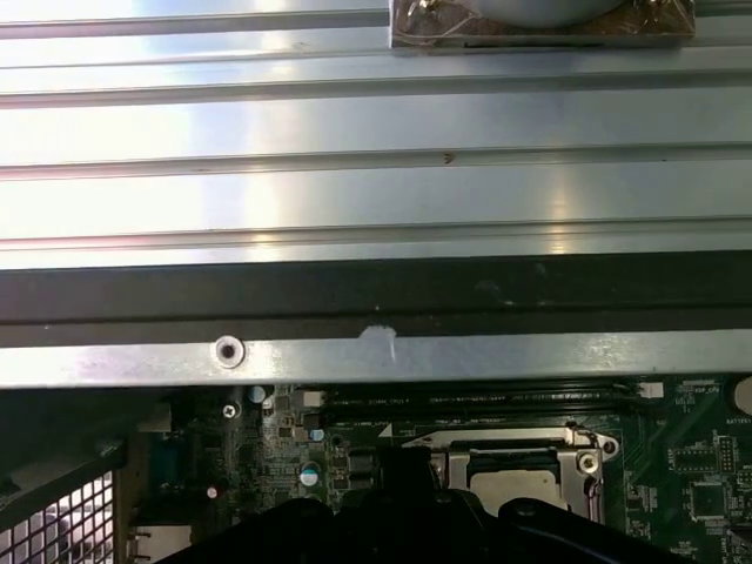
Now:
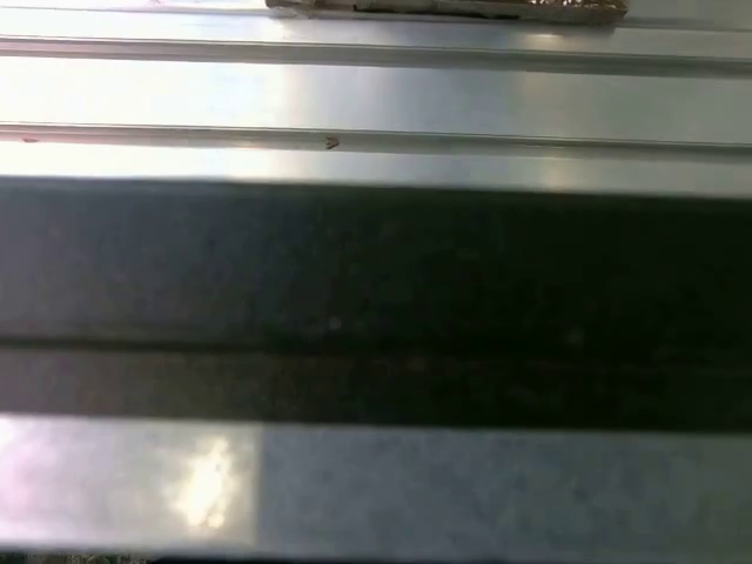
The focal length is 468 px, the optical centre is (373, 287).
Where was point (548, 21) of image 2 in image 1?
[627, 47]
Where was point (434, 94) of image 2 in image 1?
[535, 114]
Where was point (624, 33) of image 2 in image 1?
[691, 52]
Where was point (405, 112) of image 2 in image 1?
[513, 130]
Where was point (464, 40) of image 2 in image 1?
[558, 67]
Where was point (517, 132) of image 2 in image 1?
[606, 141]
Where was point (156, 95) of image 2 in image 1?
[307, 127]
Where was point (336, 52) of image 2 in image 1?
[452, 82]
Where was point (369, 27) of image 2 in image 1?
[478, 60]
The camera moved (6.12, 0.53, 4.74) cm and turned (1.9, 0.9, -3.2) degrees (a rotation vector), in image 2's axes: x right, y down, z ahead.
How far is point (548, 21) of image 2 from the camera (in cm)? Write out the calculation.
In image 1: (627, 47)
Lens distortion: small
Without the rotation = (627, 47) rotated by (-1.9, -0.9, 3.2) degrees = (626, 82)
Shift in x = 626 - 548 = 78 px
Pixels from centre = 626 - 373 = 253 px
Depth = (focal length * move right - pixels from centre * move ahead) / shift = (468 * 6.12 - 253 * 4.74) / 78 = (2864.16 - 1199.22) / 78 = 1664.94 / 78 = 21.3 cm
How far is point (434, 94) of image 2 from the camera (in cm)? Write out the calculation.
In image 1: (535, 114)
Lens distortion: small
Without the rotation = (535, 114) rotated by (-1.9, -0.9, 3.2) degrees = (534, 141)
Shift in x = 534 - 434 = 100 px
Pixels from centre = 534 - 373 = 161 px
Depth = (focal length * move right - pixels from centre * move ahead) / shift = (468 * 6.12 - 161 * 4.74) / 100 = (2864.16 - 763.14) / 100 = 2101.02 / 100 = 21.0 cm
